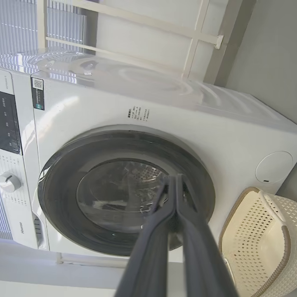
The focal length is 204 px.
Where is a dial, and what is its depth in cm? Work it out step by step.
Position in the image: (8, 181)
Edges: (3, 173), (14, 190)
Size in pixels = √((14 − 3)² + (190 − 173)²) = 20 px
Real size ≈ 5.4 cm
Distance = focal length × real size ÷ size in pixels = 204 × 5.4 ÷ 20 = 55.1 cm
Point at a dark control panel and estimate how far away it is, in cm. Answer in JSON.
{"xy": [0, 119], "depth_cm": 44.7}
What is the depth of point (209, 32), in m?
1.09
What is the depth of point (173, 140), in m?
0.45
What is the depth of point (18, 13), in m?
1.02
